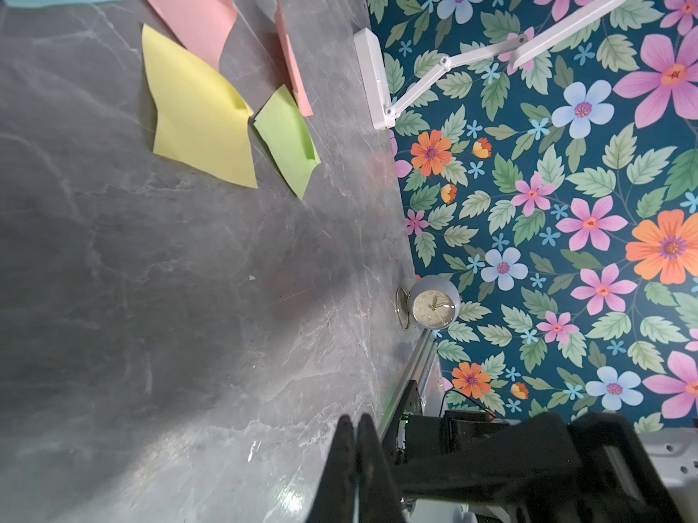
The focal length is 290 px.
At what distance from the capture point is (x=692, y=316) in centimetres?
49.0

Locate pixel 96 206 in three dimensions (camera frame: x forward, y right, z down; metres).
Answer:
(0.144, -0.120, -0.024)

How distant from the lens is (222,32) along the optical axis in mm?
225

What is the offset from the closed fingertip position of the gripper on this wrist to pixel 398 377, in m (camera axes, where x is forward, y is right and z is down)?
(0.364, 0.075, 0.122)

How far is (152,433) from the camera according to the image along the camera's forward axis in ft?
0.497

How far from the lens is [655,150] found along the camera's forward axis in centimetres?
47.0

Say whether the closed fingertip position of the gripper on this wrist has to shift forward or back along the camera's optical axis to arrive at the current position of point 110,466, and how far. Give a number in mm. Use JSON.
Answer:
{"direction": "forward", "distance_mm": 40}

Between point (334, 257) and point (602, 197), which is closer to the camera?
point (334, 257)

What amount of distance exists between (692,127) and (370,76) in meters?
0.523

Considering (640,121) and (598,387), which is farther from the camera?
(598,387)

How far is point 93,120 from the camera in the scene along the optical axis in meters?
0.148

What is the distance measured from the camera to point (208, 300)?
0.189 metres

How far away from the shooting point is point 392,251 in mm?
512

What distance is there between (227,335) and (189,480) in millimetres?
75

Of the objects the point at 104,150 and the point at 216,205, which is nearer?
the point at 104,150

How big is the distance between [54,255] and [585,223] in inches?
27.69

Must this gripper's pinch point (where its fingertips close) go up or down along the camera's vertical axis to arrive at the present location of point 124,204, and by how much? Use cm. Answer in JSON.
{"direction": "up", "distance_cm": 7.8}

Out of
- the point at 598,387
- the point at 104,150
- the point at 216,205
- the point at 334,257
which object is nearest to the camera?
the point at 104,150

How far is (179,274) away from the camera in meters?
0.175

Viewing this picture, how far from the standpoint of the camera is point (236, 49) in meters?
0.240

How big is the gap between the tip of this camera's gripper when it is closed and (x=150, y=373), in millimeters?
122

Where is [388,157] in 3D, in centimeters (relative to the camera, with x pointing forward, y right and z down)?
(56.1, 7.7, -18.8)

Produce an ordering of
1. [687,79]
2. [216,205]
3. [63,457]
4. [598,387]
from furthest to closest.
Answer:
1. [598,387]
2. [687,79]
3. [216,205]
4. [63,457]

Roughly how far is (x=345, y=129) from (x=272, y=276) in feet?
0.828

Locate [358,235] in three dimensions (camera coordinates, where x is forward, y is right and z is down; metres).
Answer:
(0.398, 0.013, -0.033)

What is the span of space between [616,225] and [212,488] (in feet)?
2.261

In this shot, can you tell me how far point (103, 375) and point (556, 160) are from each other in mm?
679
